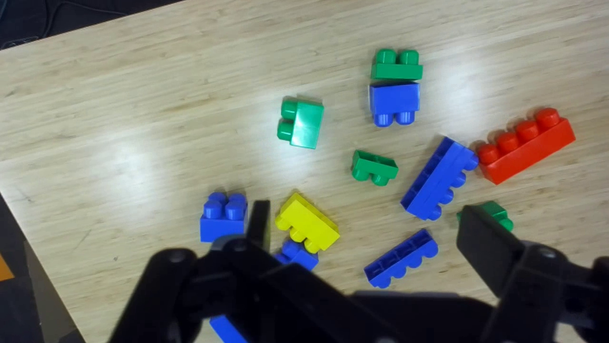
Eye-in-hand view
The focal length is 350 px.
[request] A scan reads the image's pixels row by row starting from the top. Which does it reach first, the chunkier green brick at column 307, row 125 or the long bricks?
[reply] The chunkier green brick
[request] If you edit the photo so the four-stud brick at column 528, row 152 and the chunkier green brick at column 307, row 125 trade places, would the four-stud brick at column 528, row 152 then be on the left or right of the chunkier green brick at column 307, row 125?
[reply] Left
[request] Is the long bricks closest to the left or right edge of the photo?
[reply] Right
[request] Turned a quarter turn clockwise, would the four-stud brick at column 528, row 152 sit above the green block at column 375, row 168 in the picture?
[reply] No
[request] Would it be false to say the chunkier green brick at column 307, row 125 is to the right of the long bricks from the camera's view?
[reply] Yes
